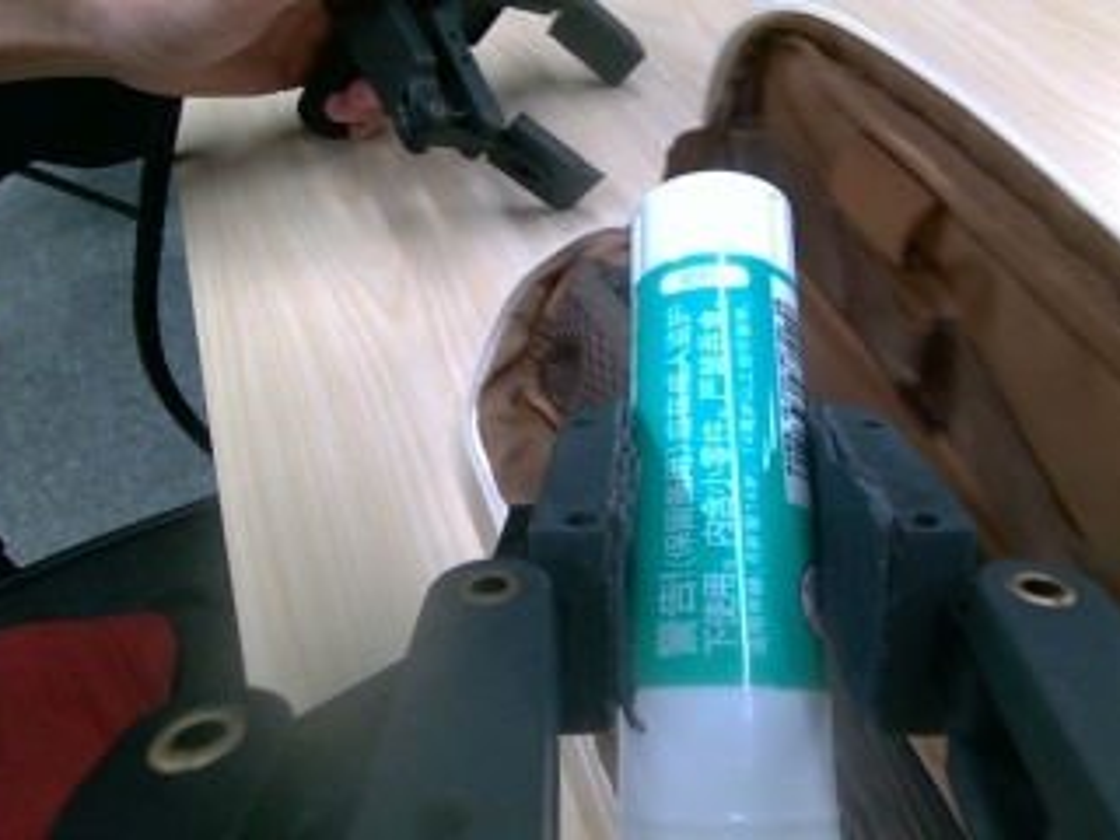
- Going from the bottom of the image toward the top, which do you get to later: the glue stick at (722,740) or the green label at (722,544)?
A) the glue stick
B) the green label
- B
- In image pixels, stepping by dx = x of the glue stick at (722,740) minus x of the pouch at (995,330) moves you which way, right or left?
A) left
B) right
- A
- Which way should the camera turn, left or right, for the red cloth at (29,698) to still be visible after whatever is at the centre of the current view has left the frame?
A) left
B) right
- A
- In the camera image, which way should you move to go from the pouch at (995,330) toward the green label at (722,544), right or left?
A) left
B) right
- A
- Suppose you tipped the photo onto its side so its top edge faced right. Which of the green label at (722,544) or the pouch at (995,330) would sit nearer the left edge?
A) the green label
B) the pouch
- A
